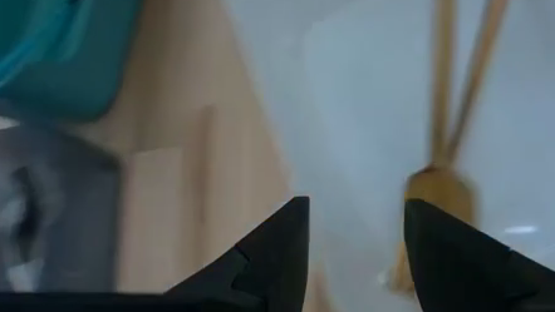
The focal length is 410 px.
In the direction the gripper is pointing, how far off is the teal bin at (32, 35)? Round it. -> Approx. 25cm.
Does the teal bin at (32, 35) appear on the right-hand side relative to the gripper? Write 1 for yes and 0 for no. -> 0
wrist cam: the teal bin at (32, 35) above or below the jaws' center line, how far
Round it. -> 3cm up.
